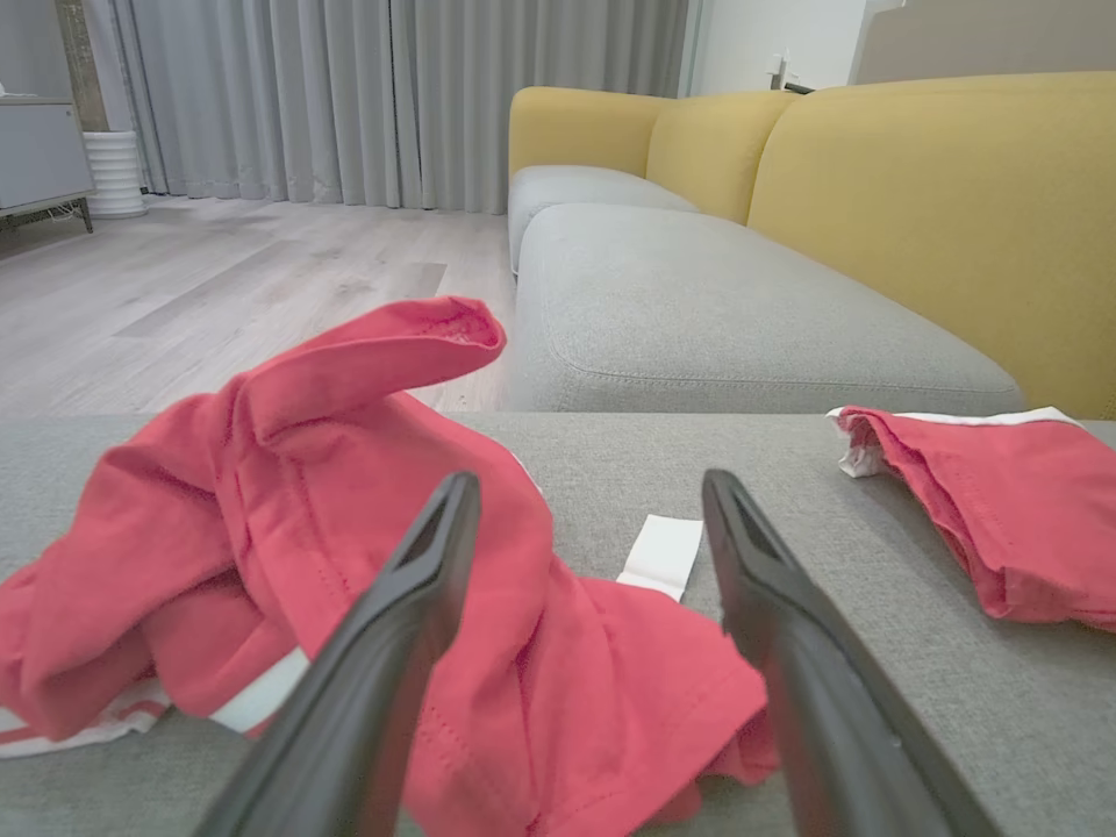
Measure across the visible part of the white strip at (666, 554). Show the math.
Physical size ≈ 2.5 cm
Edges: (635, 543), (693, 563)
Apparent size = √((693 − 635)² + (563 − 543)²) = 61 px
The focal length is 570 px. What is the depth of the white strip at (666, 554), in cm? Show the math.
Depth = focal length × physical size ÷ apparent size = 570 × 2.5 ÷ 61 = 23.4 cm
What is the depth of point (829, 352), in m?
0.598
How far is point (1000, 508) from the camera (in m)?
0.228
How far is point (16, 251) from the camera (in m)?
1.907
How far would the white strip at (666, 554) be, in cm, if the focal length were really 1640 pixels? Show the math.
Depth = focal length × physical size ÷ apparent size = 1640 × 2.5 ÷ 61 = 67.2 cm
